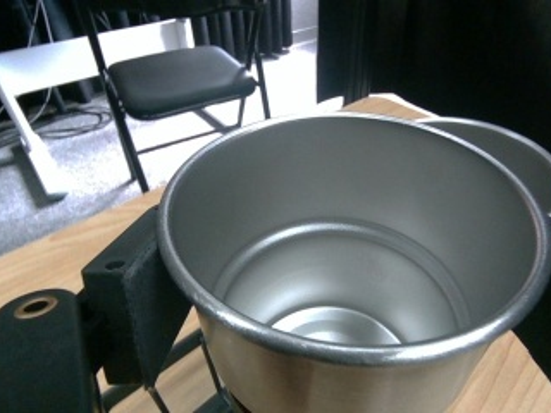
Estimate how far from the lens the spot at pixel (419, 197) is. I need it in m.
Answer: about 0.10 m
How far off is the spot at pixel (419, 197) from the spot at pixel (197, 128) in m?
Answer: about 1.69 m
Is the spot at pixel (322, 57) or the spot at pixel (303, 80) the nearer one?
Answer: the spot at pixel (322, 57)
Of the spot at pixel (23, 71) and the spot at pixel (298, 67), which lies nearer to the camera?
Answer: the spot at pixel (23, 71)
Range to the spot at pixel (219, 123) in m?
Answer: about 1.72 m
If you measured straight from the spot at pixel (219, 123) to the spot at pixel (23, 71) with a ruler, what would you get in m?
Answer: about 0.75 m
